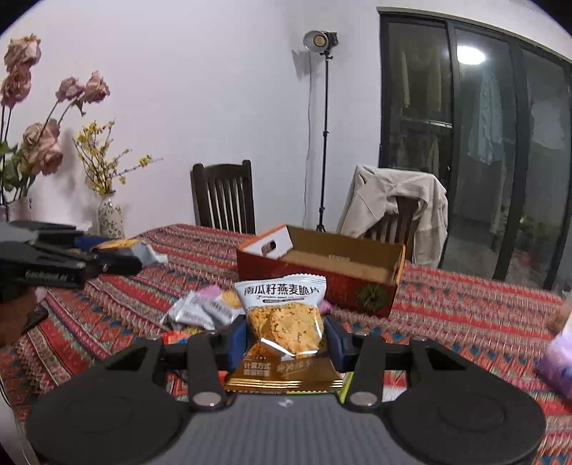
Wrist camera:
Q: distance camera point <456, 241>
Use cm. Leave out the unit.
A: 181.4
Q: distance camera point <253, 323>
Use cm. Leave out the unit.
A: 12.7
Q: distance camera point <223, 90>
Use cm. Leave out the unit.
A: 101.8
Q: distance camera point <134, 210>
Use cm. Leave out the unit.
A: 78.8
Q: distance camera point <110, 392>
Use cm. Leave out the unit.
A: 4.9
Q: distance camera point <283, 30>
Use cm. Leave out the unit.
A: 128.4
